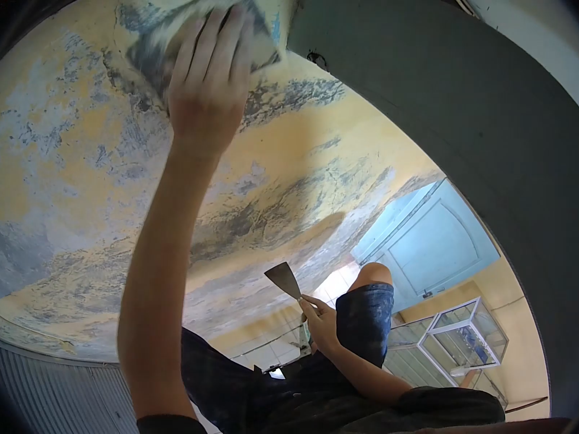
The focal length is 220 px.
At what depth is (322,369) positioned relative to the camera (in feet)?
1.61

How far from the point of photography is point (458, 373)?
109.1 cm

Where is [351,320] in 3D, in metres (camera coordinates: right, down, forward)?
(0.154, 0.261, 0.501)

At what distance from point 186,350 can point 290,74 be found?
0.62m

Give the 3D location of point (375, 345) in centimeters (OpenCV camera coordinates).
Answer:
(20.1, 30.6, 43.7)

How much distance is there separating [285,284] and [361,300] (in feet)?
0.65

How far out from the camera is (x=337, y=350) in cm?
40.5

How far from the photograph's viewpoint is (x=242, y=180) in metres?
0.41

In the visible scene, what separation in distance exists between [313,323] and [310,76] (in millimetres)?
481

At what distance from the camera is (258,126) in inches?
12.77

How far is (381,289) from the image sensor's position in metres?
0.52

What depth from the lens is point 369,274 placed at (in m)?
0.56

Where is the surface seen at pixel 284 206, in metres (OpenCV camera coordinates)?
(-0.013, -0.026, 0.571)

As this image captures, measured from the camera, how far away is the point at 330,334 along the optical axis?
17.07 inches

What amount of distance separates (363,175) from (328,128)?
0.29 meters

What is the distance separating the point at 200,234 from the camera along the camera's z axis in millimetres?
479
